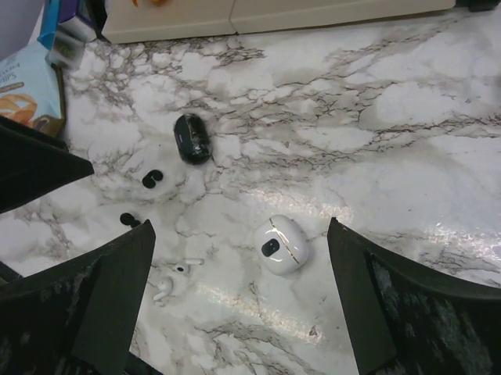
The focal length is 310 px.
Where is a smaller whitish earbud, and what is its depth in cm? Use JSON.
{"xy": [166, 285], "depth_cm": 34.3}
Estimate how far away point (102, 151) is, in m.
0.446
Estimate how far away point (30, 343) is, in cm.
6.8
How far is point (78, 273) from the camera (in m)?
0.088
